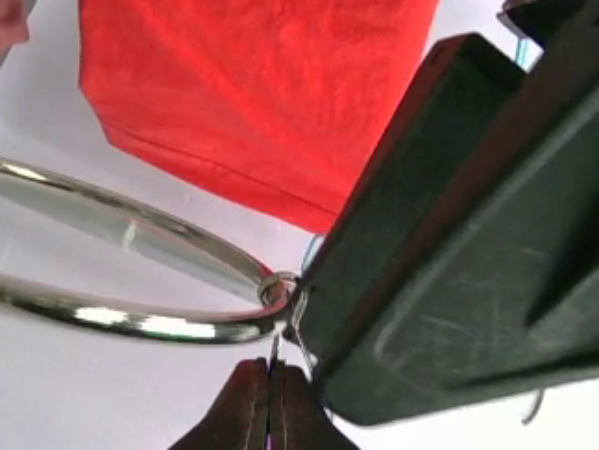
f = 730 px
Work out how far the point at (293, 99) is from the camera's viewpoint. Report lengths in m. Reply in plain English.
Relative to the camera, the point at (293, 99) sits at a depth of 0.565 m.
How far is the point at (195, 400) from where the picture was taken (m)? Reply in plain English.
The camera is separated from the point at (195, 400) by 0.721 m.
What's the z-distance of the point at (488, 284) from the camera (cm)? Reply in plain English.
From the viewpoint of this photo, the point at (488, 284) is 11.7 cm away.
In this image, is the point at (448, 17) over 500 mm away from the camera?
Yes
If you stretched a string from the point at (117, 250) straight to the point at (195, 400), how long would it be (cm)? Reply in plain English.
Straight-line distance, the point at (117, 250) to the point at (195, 400): 17.5 cm.
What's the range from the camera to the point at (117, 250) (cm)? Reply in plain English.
The camera is separated from the point at (117, 250) by 75.2 cm.
